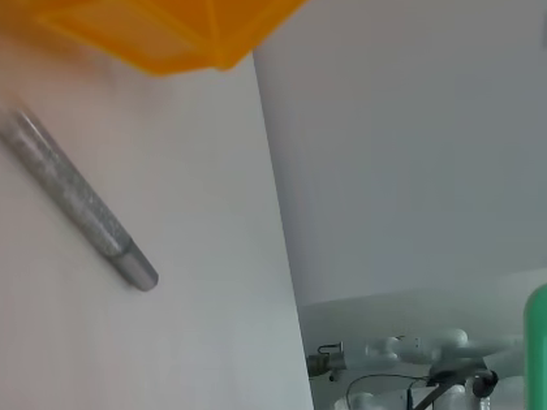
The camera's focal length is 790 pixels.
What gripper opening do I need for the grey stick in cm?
1.5 cm
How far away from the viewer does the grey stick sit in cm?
32.6 cm
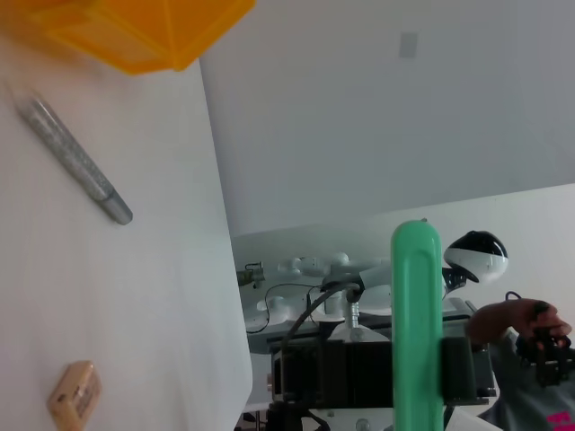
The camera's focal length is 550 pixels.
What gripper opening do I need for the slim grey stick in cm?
1.6 cm
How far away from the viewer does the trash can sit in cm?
30.5 cm
